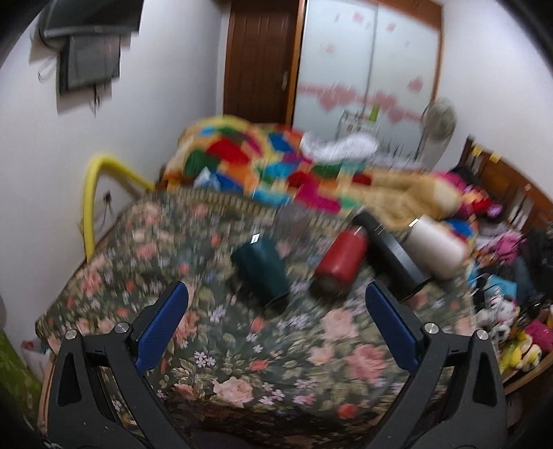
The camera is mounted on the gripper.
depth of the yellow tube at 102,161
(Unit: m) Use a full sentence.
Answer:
In camera coordinates, the yellow tube at 102,161 has a depth of 0.855 meters.
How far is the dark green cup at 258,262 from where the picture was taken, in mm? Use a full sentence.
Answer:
In this image, the depth of the dark green cup at 258,262 is roughly 284 millimeters.
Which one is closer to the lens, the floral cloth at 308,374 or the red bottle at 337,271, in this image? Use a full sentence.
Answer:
The nearer to the camera, of the floral cloth at 308,374 and the red bottle at 337,271, is the floral cloth.
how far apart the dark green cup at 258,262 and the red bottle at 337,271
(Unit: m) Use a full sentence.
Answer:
In the real scene, the dark green cup at 258,262 and the red bottle at 337,271 are separated by 0.110 meters, point to point.
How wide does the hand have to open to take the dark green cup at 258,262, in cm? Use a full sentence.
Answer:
The width of the dark green cup at 258,262 is 6.5 centimeters.
